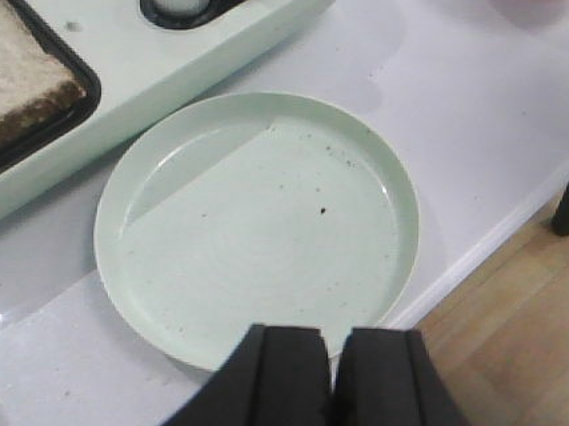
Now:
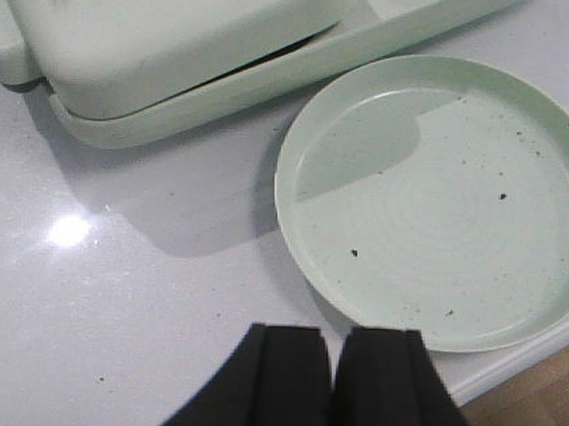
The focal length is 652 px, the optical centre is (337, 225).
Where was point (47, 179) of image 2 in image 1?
out of view
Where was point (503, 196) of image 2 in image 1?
[322, 210]
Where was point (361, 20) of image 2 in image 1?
[144, 79]
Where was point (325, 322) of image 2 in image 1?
[178, 372]
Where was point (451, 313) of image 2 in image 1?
hidden
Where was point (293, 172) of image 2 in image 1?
[118, 236]
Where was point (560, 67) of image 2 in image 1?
[357, 75]
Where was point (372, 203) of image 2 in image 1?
[200, 246]
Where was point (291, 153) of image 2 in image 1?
[110, 219]
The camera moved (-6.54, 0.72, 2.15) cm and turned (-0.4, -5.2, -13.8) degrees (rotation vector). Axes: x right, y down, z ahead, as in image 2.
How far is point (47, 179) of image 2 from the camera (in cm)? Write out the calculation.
In image 1: out of view, so can't triangulate
Estimated depth ~ 37.0 cm
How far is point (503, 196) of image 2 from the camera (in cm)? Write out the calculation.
In image 1: (322, 210)
Lens distortion: small
Without the rotation = (322, 210) rotated by (0.4, 5.2, 13.8) degrees = (385, 209)
Disparity in x = 385 - 503 = -118 px
Pixels from centre = 385 - 337 = 48 px
Depth = (focal length * move right - pixels from centre * move ahead) / disparity = (652 * (-6.54) - 48 * 2.15) / (-118) = (-4264.08 - 103.2) / (-118) = -4367.28 / (-118) = 37.0 cm
